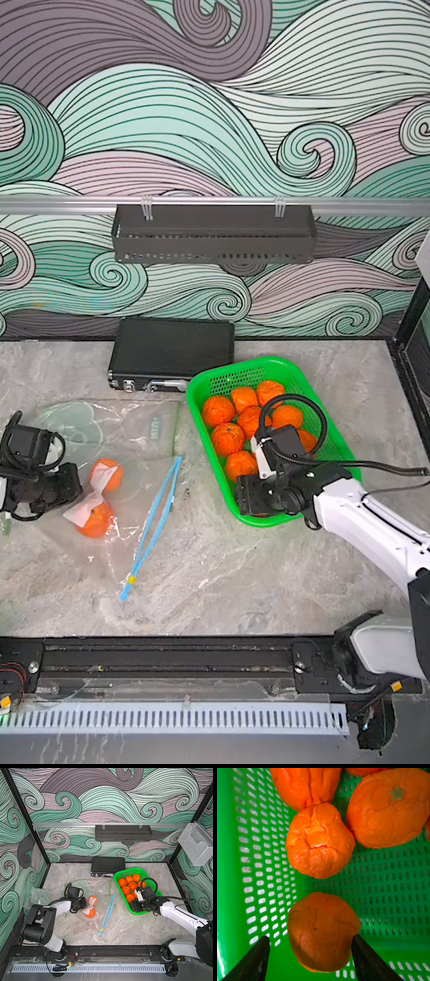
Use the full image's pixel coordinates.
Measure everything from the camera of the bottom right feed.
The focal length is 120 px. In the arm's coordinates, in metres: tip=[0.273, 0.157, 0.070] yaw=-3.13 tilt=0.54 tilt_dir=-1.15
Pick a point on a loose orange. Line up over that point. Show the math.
Loose orange: at (320, 930)
Going straight down, the gripper lands at: (308, 941)
Offset right in the image ≈ 0.009 m
Offset up in the image ≈ 0.010 m
Image right, in the arm's axes = (cos(yaw), sin(yaw)) = (cos(-3.13), sin(-3.13)) = (-1.000, -0.012)
Image up, in the arm's axes = (-sin(yaw), cos(yaw)) = (0.012, -1.000)
Move = offset right * image right + offset up * image up = 0.009 * (-1.000, -0.012) + 0.010 * (0.012, -1.000) = (-0.009, -0.010) m
New position = tip + move = (0.273, 0.157) + (-0.009, -0.010) = (0.264, 0.147) m
Distance to move = sqrt((-0.009)^2 + (-0.010)^2) = 0.013 m
Lined up before the move (within 0.02 m)? 0.013 < 0.02, so yes
